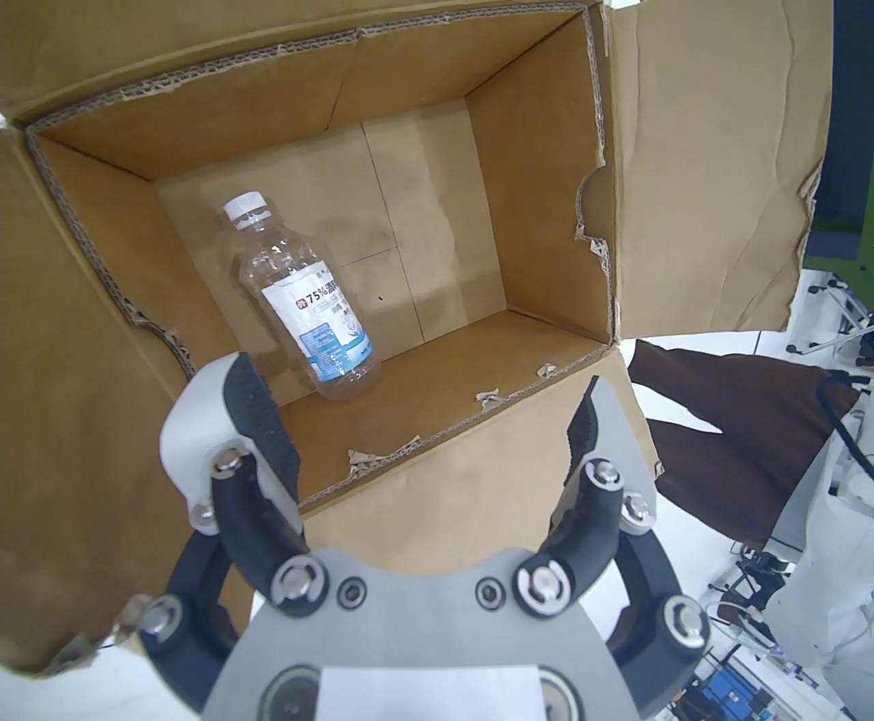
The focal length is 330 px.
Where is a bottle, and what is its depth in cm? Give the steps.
Pixel: (289, 281)
Edge pixels: (232, 198), (363, 390)
Size in the image = √((363 - 232)² + (390 - 198)²) = 232 px
Real size ≈ 18.4 cm
Distance = focal length · real size / size in the image = 330 · 18.4 / 232 = 26.2 cm
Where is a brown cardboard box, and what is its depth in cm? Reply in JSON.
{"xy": [447, 153], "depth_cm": 31.8}
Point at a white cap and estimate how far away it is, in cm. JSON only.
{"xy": [250, 201], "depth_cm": 23.9}
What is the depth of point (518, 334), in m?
0.32
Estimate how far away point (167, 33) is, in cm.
11.9
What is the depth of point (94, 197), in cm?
15.2
